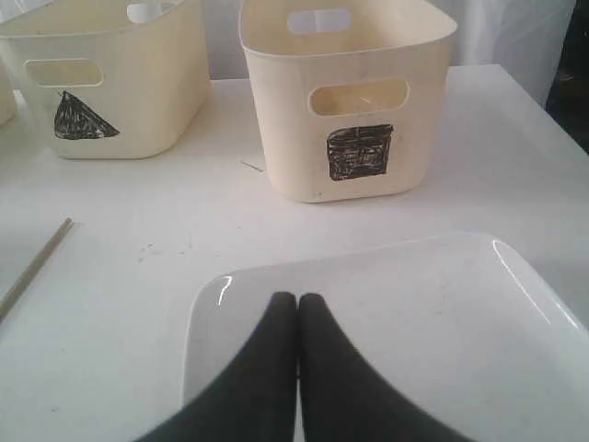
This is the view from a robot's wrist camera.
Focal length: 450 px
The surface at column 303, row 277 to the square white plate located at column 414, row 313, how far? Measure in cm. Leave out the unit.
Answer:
8.8
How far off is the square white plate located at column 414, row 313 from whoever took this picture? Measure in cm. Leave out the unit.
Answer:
32.5
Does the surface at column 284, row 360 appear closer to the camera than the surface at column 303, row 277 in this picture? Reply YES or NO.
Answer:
YES
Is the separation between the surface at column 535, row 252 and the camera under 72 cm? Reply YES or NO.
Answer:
YES
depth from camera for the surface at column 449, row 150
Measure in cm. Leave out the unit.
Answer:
50.8
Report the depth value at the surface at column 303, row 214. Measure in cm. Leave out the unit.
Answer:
43.4
